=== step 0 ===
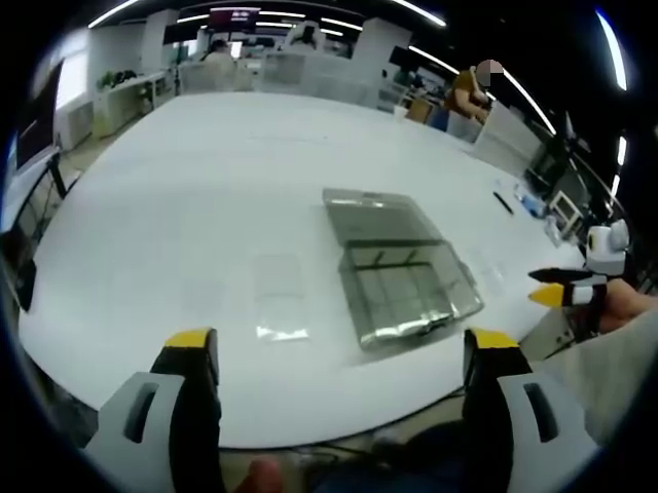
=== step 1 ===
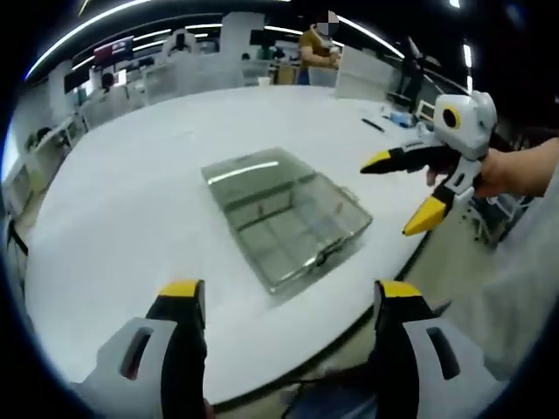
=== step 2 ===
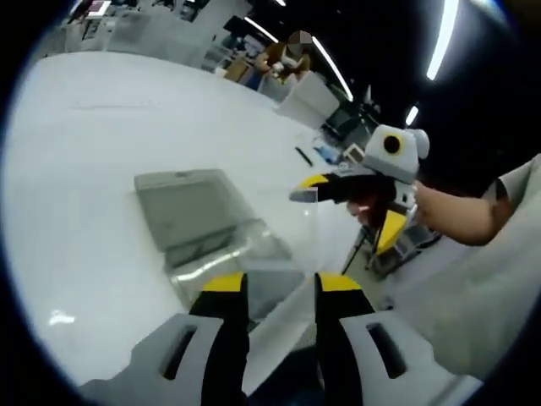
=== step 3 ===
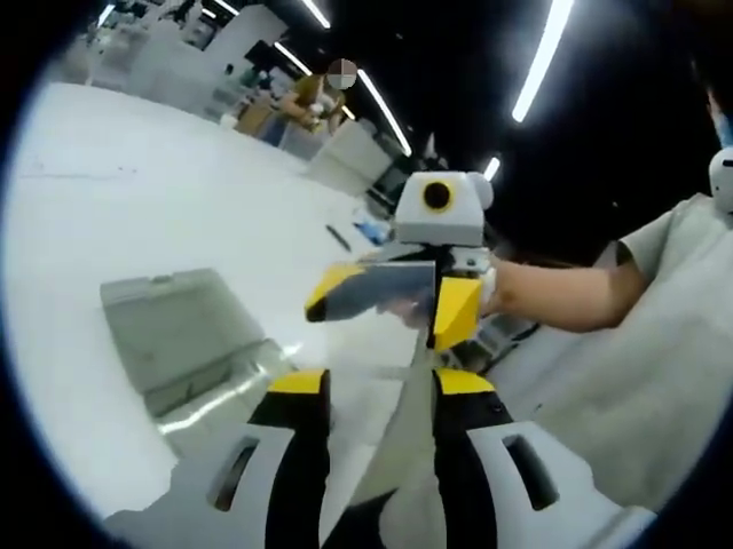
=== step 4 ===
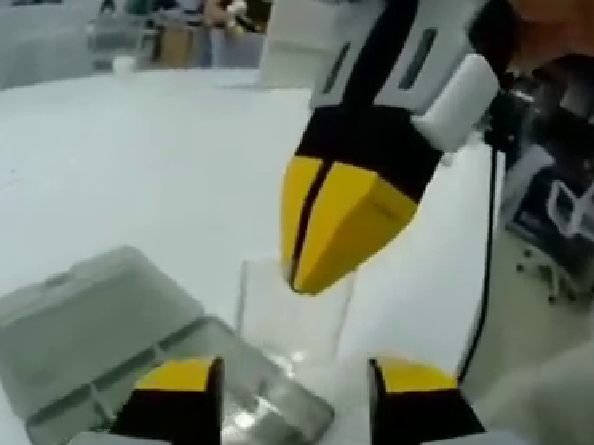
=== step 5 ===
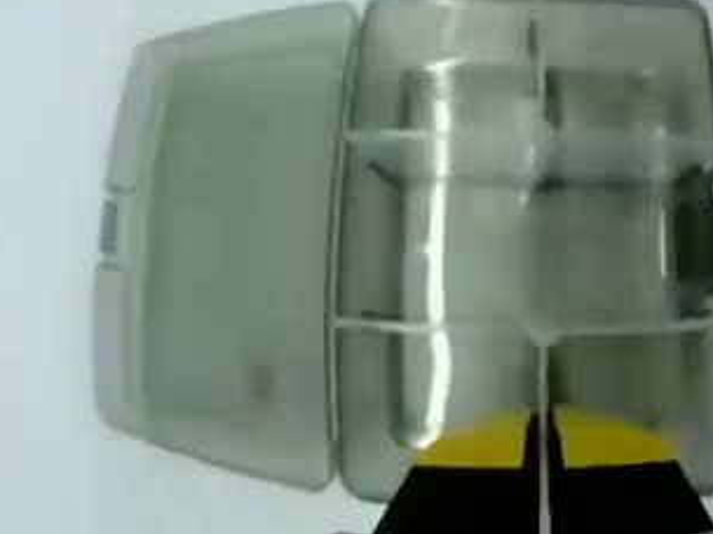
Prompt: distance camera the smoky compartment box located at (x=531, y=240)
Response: The smoky compartment box located at (x=531, y=240) lies at roughly 174 mm from the camera.

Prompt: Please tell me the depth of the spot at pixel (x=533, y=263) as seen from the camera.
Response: Measured from the camera, the spot at pixel (x=533, y=263) is 173 mm away.

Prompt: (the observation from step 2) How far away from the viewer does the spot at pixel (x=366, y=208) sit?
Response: From where the picture was taken, the spot at pixel (x=366, y=208) is about 235 mm away.

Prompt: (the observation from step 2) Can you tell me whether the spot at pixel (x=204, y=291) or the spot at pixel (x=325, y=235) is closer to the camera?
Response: Between the spot at pixel (x=204, y=291) and the spot at pixel (x=325, y=235), the one that comes first in depth is the spot at pixel (x=204, y=291).

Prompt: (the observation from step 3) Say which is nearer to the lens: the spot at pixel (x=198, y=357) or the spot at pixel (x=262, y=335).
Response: Of the spot at pixel (x=198, y=357) and the spot at pixel (x=262, y=335), the camera is closer to the spot at pixel (x=198, y=357).

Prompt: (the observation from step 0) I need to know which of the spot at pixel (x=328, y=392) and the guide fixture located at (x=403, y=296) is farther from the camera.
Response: Given the spot at pixel (x=328, y=392) and the guide fixture located at (x=403, y=296), the farther one from the lens is the guide fixture located at (x=403, y=296).

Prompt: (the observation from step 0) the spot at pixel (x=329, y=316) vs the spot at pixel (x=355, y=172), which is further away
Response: Between the spot at pixel (x=329, y=316) and the spot at pixel (x=355, y=172), the object deeper in the scene is the spot at pixel (x=355, y=172).

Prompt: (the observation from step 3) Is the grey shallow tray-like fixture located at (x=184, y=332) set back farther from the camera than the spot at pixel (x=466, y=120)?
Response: No

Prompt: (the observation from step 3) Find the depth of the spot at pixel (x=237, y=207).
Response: The distance from the camera to the spot at pixel (x=237, y=207) comes out to 461 mm.

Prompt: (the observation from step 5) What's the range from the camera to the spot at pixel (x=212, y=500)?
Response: The distance between the lens and the spot at pixel (x=212, y=500) is 207 mm.

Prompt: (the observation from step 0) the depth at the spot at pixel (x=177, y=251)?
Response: The spot at pixel (x=177, y=251) is at a depth of 224 mm.

